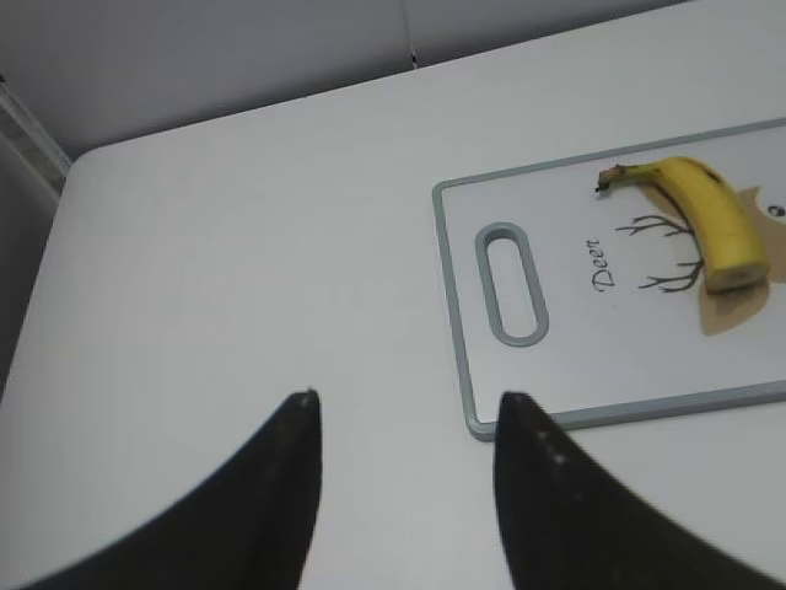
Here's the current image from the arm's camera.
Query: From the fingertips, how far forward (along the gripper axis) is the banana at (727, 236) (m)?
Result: ~0.275 meters
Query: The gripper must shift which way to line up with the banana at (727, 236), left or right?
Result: right
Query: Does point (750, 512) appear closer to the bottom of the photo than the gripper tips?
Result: yes
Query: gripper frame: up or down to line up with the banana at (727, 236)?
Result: down
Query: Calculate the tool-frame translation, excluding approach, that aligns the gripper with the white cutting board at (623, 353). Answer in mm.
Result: right by 144 millimeters and down by 112 millimeters
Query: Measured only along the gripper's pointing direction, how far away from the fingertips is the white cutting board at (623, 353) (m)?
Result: ~0.252 meters
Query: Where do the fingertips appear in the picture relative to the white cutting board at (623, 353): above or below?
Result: below
